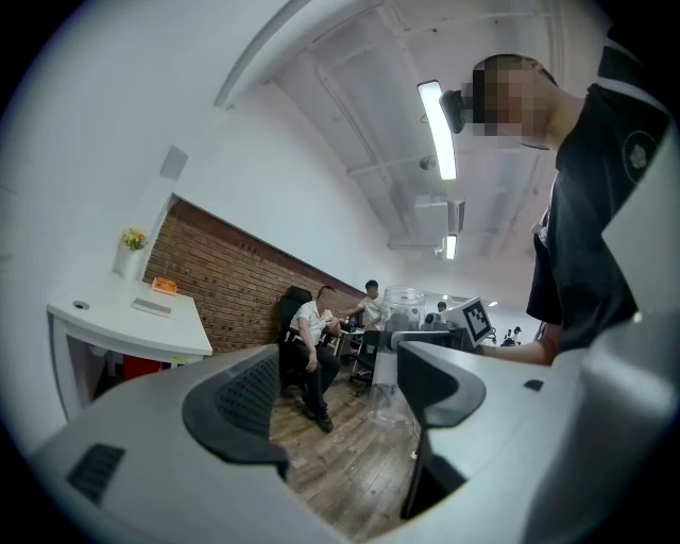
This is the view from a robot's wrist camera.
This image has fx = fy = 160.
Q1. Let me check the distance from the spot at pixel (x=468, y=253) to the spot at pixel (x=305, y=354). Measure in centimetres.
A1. I get 493 centimetres.

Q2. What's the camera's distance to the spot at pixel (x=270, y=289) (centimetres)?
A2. It's roughly 167 centimetres from the lens.

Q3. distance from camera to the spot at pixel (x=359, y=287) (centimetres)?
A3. 296 centimetres or so.

